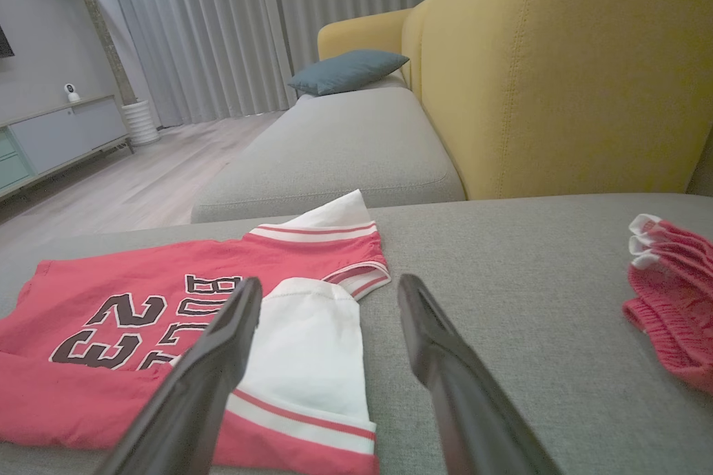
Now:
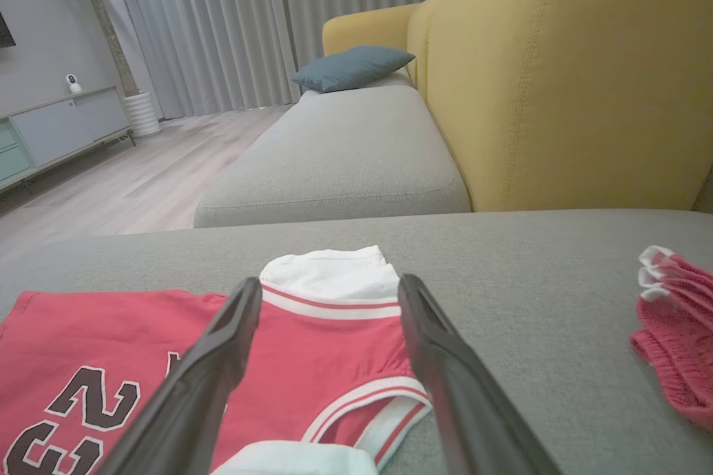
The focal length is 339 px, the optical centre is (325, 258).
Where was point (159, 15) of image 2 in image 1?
[156, 25]
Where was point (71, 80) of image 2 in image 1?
[69, 90]
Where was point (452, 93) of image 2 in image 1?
[445, 89]
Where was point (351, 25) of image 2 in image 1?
[346, 30]
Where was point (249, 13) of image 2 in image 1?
[245, 21]
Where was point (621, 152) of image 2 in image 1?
[612, 138]
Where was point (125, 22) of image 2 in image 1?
[123, 32]
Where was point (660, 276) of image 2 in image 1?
[650, 242]
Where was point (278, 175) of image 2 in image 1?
[274, 172]
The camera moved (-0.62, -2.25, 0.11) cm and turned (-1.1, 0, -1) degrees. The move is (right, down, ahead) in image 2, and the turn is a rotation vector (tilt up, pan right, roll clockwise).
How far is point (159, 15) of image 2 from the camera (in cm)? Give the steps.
Same point in image 1: (156, 25)
Lens distortion: small
Without the rotation = (156, 25) rotated by (1.1, 0, 1) degrees = (158, 12)
Shift in y = 12 - 15 = -3 px, too small to triangulate
Estimated depth: about 336.6 cm
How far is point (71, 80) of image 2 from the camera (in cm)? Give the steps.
Same point in image 1: (69, 90)
Lens distortion: too large to triangulate
Estimated depth: about 263.8 cm
